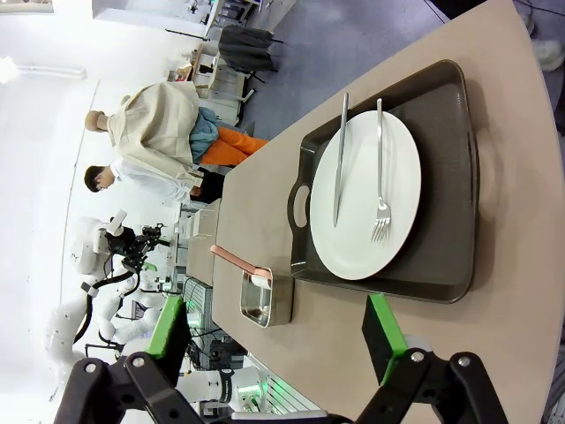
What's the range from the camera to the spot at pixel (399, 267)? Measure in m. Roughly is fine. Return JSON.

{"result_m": 0.41}

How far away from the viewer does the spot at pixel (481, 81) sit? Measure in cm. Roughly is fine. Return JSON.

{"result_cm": 32}

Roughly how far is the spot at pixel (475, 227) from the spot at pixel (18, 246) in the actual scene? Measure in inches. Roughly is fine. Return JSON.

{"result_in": 206}

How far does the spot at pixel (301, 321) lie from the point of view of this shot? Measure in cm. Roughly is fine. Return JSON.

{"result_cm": 61}

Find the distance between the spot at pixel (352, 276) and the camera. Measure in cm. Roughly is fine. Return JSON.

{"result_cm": 46}

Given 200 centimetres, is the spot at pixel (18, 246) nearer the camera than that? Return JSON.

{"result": false}

